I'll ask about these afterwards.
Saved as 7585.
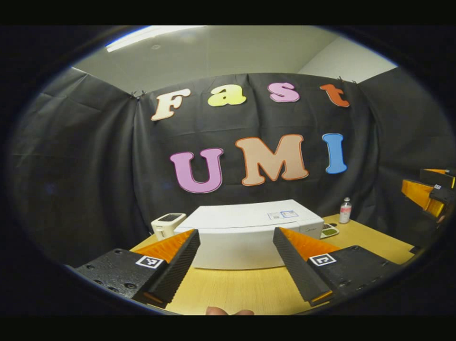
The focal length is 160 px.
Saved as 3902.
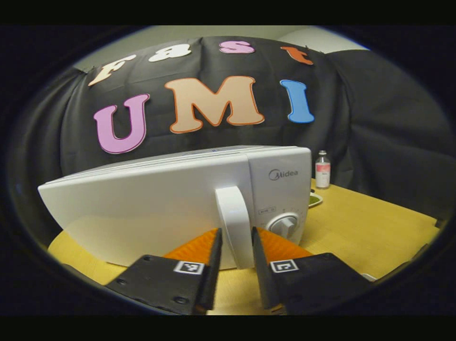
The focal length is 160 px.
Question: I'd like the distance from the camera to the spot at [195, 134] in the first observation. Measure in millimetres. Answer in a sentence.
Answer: Measured from the camera, the spot at [195, 134] in the first observation is 805 mm away.

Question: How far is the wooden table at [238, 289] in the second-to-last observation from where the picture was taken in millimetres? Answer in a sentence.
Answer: Measured from the camera, the wooden table at [238, 289] in the second-to-last observation is 280 mm away.

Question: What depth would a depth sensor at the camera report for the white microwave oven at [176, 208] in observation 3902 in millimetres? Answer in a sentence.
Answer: The white microwave oven at [176, 208] in observation 3902 sits 141 mm from the camera.

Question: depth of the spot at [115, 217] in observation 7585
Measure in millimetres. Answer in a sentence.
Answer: The depth of the spot at [115, 217] in observation 7585 is 665 mm.

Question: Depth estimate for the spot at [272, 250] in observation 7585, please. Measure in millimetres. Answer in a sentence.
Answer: The distance between the lens and the spot at [272, 250] in observation 7585 is 357 mm.

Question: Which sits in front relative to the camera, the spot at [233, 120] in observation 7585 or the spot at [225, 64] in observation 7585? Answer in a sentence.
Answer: Between the spot at [233, 120] in observation 7585 and the spot at [225, 64] in observation 7585, the lens is nearest to the spot at [233, 120] in observation 7585.

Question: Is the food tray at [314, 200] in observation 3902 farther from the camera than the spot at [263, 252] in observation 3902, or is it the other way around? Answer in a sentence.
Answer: Between the food tray at [314, 200] in observation 3902 and the spot at [263, 252] in observation 3902, the more distant from the lens is the food tray at [314, 200] in observation 3902.

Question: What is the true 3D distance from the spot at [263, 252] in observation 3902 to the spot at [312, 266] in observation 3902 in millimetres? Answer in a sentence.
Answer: The distance from the spot at [263, 252] in observation 3902 to the spot at [312, 266] in observation 3902 is 39 mm.

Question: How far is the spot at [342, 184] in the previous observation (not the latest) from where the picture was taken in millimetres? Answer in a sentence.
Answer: The spot at [342, 184] in the previous observation (not the latest) is at a depth of 663 mm.

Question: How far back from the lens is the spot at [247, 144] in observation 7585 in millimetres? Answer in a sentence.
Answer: The spot at [247, 144] in observation 7585 appears at a camera distance of 776 mm.

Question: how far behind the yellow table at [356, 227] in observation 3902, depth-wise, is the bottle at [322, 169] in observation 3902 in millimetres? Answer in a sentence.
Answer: The depth of the bottle at [322, 169] in observation 3902 exceeds that of the yellow table at [356, 227] in observation 3902 by 280 mm.

